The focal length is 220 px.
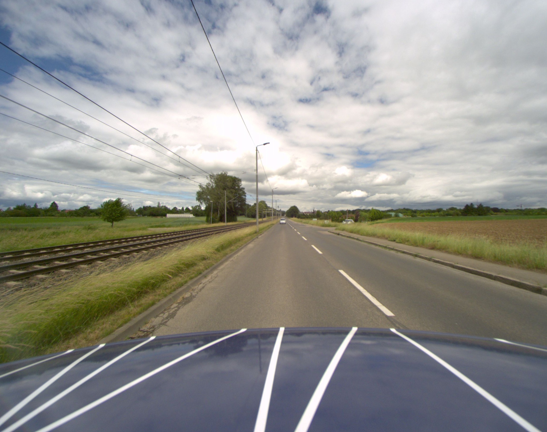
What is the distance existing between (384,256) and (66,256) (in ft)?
46.0

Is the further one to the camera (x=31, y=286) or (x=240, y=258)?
(x=240, y=258)

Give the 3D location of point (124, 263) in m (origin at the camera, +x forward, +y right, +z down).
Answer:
(8.98, -6.01, 1.91)

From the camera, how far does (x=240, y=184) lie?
7615 cm

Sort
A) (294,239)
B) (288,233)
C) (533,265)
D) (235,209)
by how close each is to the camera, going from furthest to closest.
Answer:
(235,209)
(288,233)
(294,239)
(533,265)

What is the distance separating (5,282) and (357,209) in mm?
68264

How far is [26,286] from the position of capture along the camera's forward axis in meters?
6.00

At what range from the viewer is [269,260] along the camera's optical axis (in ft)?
28.1

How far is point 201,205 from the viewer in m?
68.9

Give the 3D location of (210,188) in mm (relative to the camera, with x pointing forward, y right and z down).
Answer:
(70872, -20234, -8750)

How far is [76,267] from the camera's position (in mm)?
7632

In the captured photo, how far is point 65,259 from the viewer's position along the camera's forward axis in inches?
346

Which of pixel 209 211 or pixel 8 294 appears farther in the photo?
pixel 209 211

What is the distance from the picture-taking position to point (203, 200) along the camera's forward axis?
6847 cm

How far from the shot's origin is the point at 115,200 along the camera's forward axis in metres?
31.8

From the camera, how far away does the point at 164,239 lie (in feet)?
56.1

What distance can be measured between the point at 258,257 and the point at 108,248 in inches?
380

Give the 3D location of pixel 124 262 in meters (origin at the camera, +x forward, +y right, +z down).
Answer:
(9.06, -6.05, 1.89)

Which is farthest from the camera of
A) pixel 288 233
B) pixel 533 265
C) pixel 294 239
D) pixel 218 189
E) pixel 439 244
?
pixel 218 189

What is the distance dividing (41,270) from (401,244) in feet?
53.2

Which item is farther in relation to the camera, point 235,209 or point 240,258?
point 235,209

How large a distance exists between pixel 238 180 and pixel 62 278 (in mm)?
70538

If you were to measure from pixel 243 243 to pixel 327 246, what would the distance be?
198 inches
